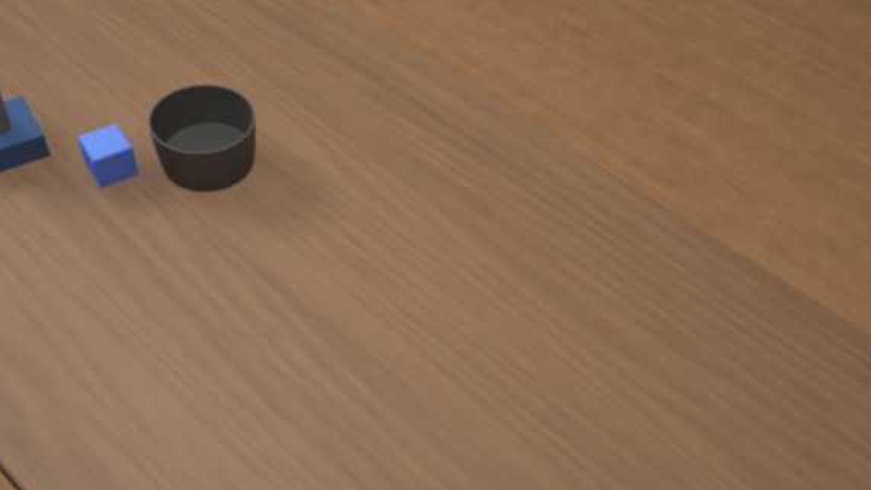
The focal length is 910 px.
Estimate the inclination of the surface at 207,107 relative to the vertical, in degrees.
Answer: 5 deg
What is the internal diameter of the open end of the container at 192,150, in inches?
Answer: 3 in
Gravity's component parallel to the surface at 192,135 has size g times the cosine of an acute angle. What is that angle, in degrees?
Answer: 89 deg
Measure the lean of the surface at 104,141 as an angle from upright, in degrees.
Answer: 90 deg
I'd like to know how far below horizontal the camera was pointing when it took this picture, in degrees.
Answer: 48 deg
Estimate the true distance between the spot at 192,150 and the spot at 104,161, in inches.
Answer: 3 in
